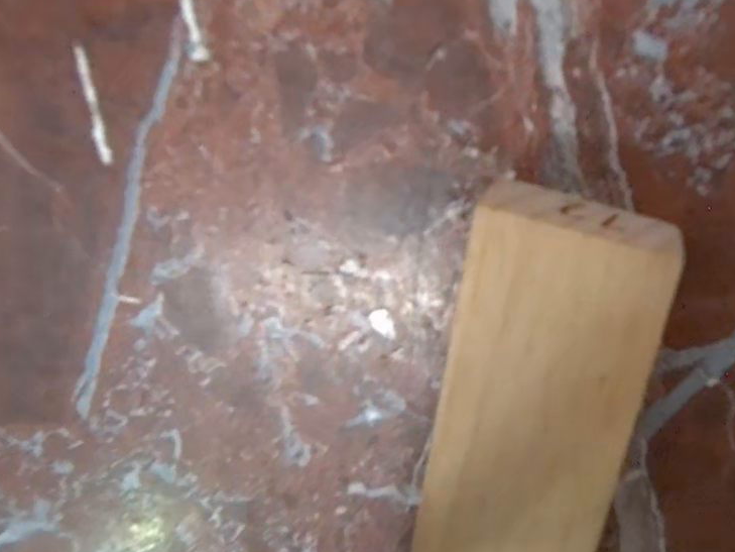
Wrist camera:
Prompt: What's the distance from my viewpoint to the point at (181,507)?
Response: 13.2 cm

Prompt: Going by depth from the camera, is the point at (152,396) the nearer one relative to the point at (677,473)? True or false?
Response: false

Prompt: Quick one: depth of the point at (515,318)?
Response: 8.1 cm

